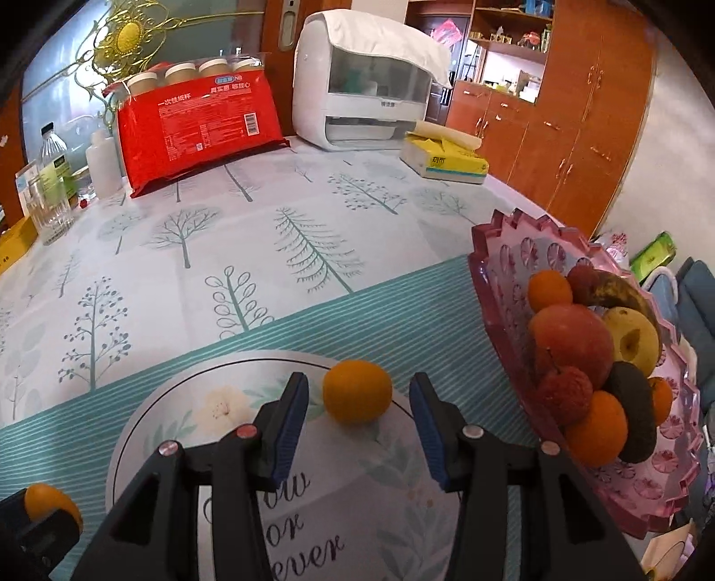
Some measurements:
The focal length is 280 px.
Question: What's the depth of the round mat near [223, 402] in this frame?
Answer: From where the picture was taken, the round mat near [223, 402] is about 13.1 cm away.

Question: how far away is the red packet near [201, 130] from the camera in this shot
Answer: In this image, the depth of the red packet near [201, 130] is roughly 29.7 cm.

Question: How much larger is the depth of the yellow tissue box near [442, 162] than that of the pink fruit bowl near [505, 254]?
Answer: How much farther the yellow tissue box near [442, 162] is than the pink fruit bowl near [505, 254] from the camera: 20.1 cm.

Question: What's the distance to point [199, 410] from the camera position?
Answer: From the viewpoint of this photo, point [199, 410] is 12.5 cm away.

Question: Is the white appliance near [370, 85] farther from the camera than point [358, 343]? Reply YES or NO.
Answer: YES

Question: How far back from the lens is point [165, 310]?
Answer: Point [165, 310] sits 16.5 cm from the camera.

